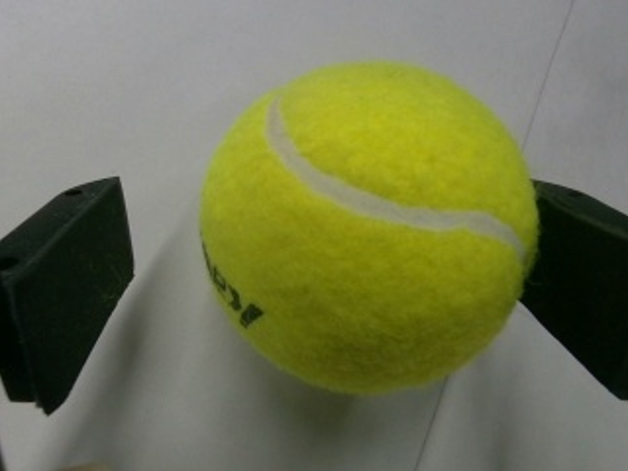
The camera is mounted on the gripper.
The distance from the camera to the yellow tennis ball at pixel (x=364, y=226) is 6.0 cm.
In this photo, of the spot at pixel (x=364, y=77) and the spot at pixel (x=415, y=399), the one closer to the camera is the spot at pixel (x=364, y=77).
The depth of the spot at pixel (x=491, y=203) is 6.5 cm.
The segment joining the yellow tennis ball at pixel (x=364, y=226) and the spot at pixel (x=364, y=77) has a length of 2.6 cm.
In this image, the depth of the spot at pixel (x=526, y=313) is roughly 12.8 cm.
The actual distance between the spot at pixel (x=218, y=199) and the spot at pixel (x=187, y=297) is close to 4.8 cm.
